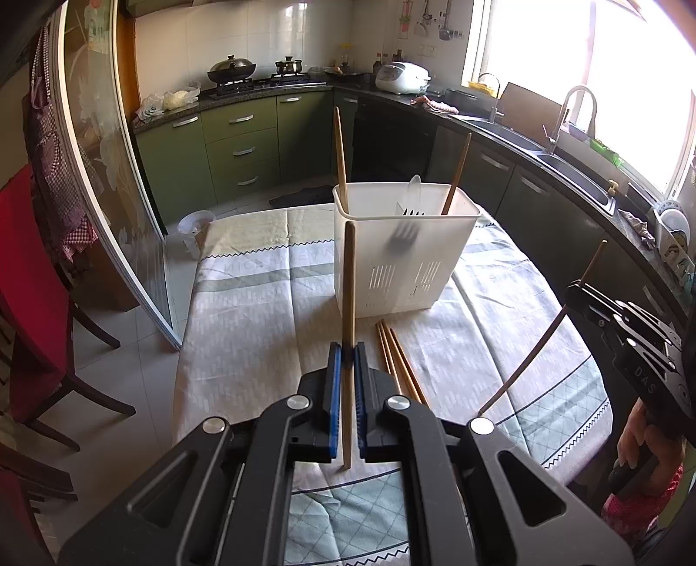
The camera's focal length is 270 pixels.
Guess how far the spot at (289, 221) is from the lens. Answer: Its depth is about 0.467 m.
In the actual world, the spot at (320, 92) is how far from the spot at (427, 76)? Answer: It's about 0.685 m.
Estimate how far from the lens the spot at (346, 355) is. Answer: The camera is 0.119 m from the spot at (346, 355).
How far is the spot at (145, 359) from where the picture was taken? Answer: 0.948 m or so.
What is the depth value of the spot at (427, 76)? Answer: Roughly 1.208 m.
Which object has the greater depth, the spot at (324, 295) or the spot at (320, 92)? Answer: The spot at (320, 92) is more distant.
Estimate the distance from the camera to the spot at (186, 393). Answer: Depth: 0.251 m.
